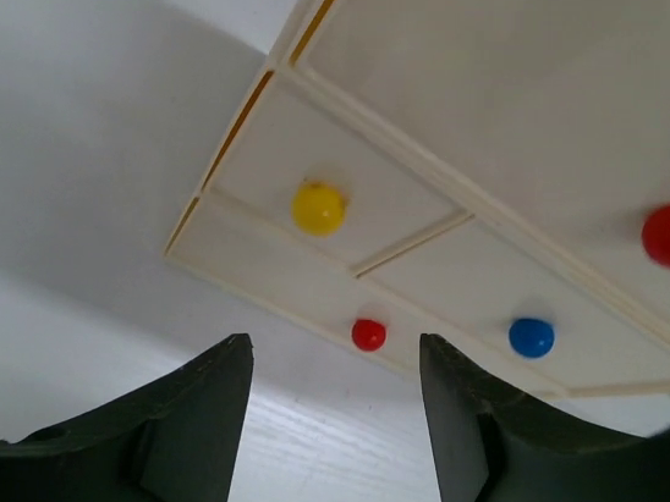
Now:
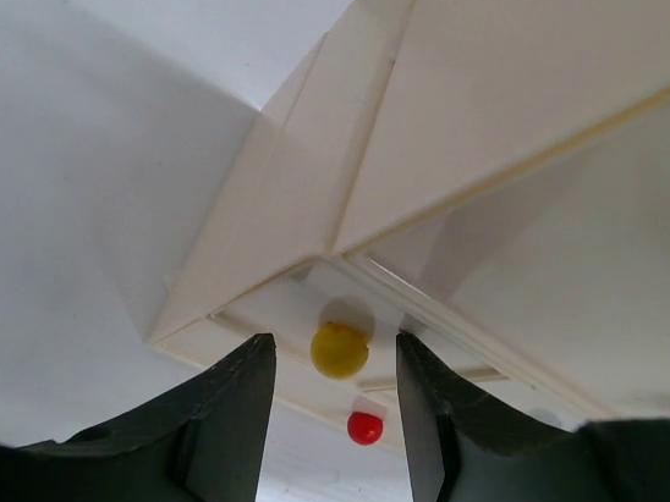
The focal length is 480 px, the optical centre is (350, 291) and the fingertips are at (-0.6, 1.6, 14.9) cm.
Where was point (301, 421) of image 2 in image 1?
[308, 338]
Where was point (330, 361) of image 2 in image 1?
[310, 220]
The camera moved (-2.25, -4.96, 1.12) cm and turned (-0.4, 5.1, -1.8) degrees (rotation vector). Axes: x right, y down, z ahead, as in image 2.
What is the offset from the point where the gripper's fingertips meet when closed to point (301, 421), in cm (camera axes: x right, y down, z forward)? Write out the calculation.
Match in image 1: (308, 338)
Lens distortion: small
Corrected for the turn = (308, 338) rotated by (0.4, -5.1, 1.8) degrees = (263, 333)
Disparity in y = 333 − 421 = -88 px
Pixels from centre = 333 − 291 = 42 px
Depth = (focal length × move down − pixels from centre × move ahead) ÷ disparity = (480 × (-4.96) − 42 × 1.12) ÷ (-88) = (-2380.8 − 47.04) ÷ (-88) = -2427.84 ÷ (-88) = 27.6 cm
Right of the camera = (x − centre x) × depth ÷ focal length = (301 − 350) × 27.6 ÷ 480 = -2.8 cm
Down from the camera = (y − centre y) × depth ÷ focal length = (421 − 291) × 27.6 ÷ 480 = 7.5 cm
Offset = (right, down, depth) − fingertips = (-2.8, 7.5, 27.6) − (-0.6, 1.6, 14.9) = (-2.2, 5.9, 12.7) cm
If I closed now, would that point be between the fingertips? no
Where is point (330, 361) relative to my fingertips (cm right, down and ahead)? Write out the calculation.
Match in image 1: (310, 220)
Lens distortion: small
Corrected for the turn = (310, 220) rotated by (0.4, -5.1, 1.8) degrees = (269, 214)
Disparity in y = 214 − 361 = -147 px
Pixels from centre = 214 − 291 = -77 px
Depth = (focal length × move down − pixels from centre × move ahead) ÷ disparity = (480 × (-4.96) − (-77) × 1.12) ÷ (-147) = (-2380.8 − (-86.24)) ÷ (-147) = -2294.56 ÷ (-147) = 15.6 cm
Right of the camera = (x − centre x) × depth ÷ focal length = (330 − 350) × 15.6 ÷ 480 = -0.7 cm
Down from the camera = (y − centre y) × depth ÷ focal length = (361 − 291) × 15.6 ÷ 480 = 2.3 cm
Offset = (right, down, depth) − fingertips = (-0.7, 2.3, 15.6) − (-0.6, 1.6, 14.9) = (-0.1, 0.7, 0.7) cm
If I closed now, would that point be between the fingertips? yes
